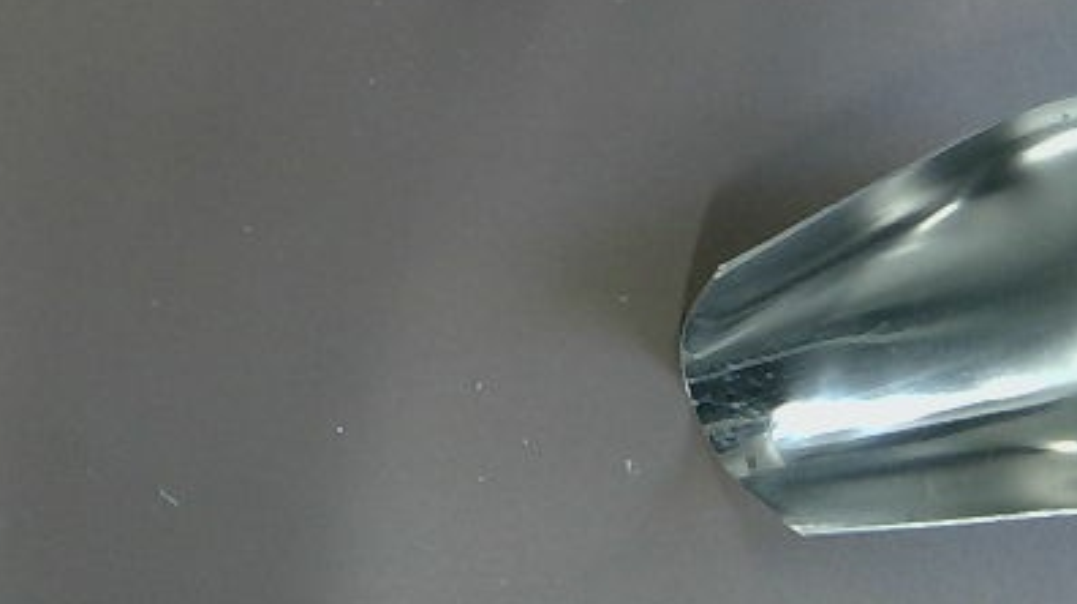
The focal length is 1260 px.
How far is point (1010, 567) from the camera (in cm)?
32.6
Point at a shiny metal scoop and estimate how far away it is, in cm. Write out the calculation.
Location: (1023, 316)
Edge pixels: (994, 126), (1045, 515)
Apparent size = sqrt((1045 - 994)^2 + (515 - 126)^2) = 392 px
True size: about 9.8 cm
Depth = focal length * true size / apparent size = 1260 * 9.8 / 392 = 31.5 cm
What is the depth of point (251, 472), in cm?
32.2
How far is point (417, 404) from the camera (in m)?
0.323
